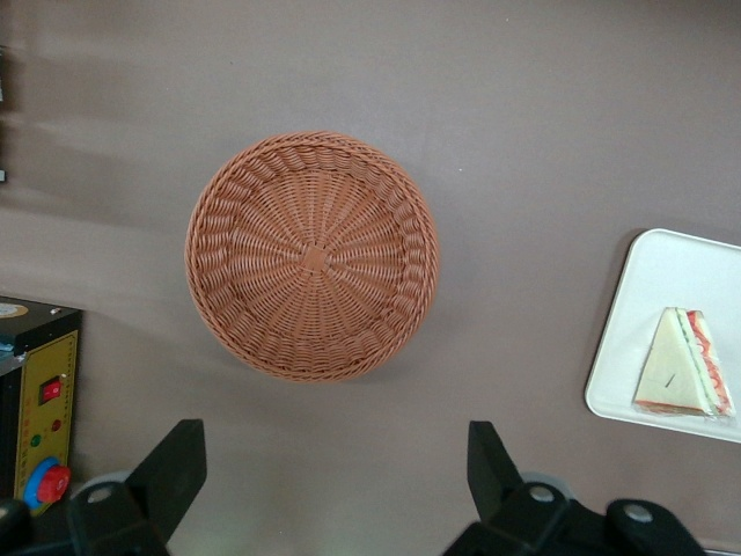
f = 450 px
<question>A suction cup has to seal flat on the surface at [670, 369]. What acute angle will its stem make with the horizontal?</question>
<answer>2°</answer>
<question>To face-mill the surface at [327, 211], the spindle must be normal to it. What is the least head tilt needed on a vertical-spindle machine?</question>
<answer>3°</answer>
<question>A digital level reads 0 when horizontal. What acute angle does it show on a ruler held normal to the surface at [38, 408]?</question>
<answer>1°</answer>
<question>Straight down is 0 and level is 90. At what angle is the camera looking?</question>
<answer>10°</answer>
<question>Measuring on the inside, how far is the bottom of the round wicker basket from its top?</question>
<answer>0.042 metres</answer>
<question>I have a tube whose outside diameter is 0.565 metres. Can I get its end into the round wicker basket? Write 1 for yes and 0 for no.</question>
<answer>0</answer>
